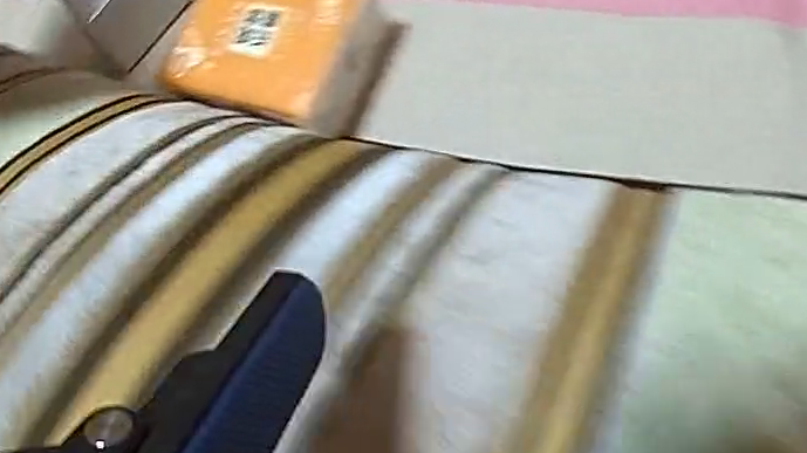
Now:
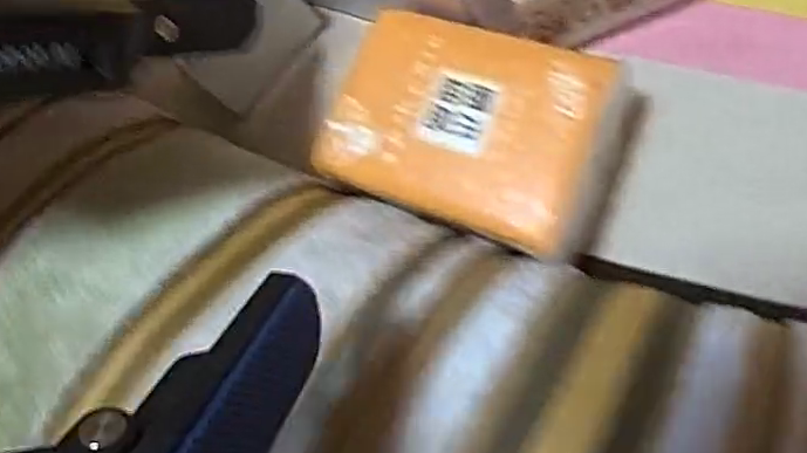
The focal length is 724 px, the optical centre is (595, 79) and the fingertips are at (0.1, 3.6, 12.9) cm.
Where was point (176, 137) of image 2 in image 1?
[60, 75]
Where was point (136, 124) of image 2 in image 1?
[35, 70]
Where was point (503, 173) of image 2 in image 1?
[280, 69]
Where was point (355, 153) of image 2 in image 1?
[189, 66]
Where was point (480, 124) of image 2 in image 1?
[269, 36]
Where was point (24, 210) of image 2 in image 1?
out of view
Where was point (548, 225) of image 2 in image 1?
[309, 103]
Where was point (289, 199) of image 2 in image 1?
[127, 102]
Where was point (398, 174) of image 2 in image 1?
[213, 77]
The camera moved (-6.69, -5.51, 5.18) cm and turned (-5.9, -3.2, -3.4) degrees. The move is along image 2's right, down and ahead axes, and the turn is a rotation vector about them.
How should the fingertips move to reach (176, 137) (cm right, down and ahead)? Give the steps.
Match in image 1: (60, 75)
Lens distortion: too large to triangulate
Depth by eye: about 18.5 cm
Right of the camera: about -12.2 cm
Down from the camera: about 1.7 cm
From the fingertips = (right, down, depth) - fingertips = (-12.2, 1.7, 18.5) - (0.1, 3.6, 12.9) = (-12.3, -1.9, 5.6) cm
Is that point where the fingertips would close? no
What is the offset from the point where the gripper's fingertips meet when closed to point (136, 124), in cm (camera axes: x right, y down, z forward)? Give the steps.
Match in image 1: (35, 70)
Lens distortion: too large to triangulate
Depth by eye: about 18.7 cm
Right of the camera: about -13.9 cm
Down from the camera: about 1.4 cm
From the fingertips = (right, down, depth) - fingertips = (-13.9, 1.4, 18.7) - (0.1, 3.6, 12.9) = (-14.0, -2.2, 5.8) cm
Is that point where the fingertips would close? no
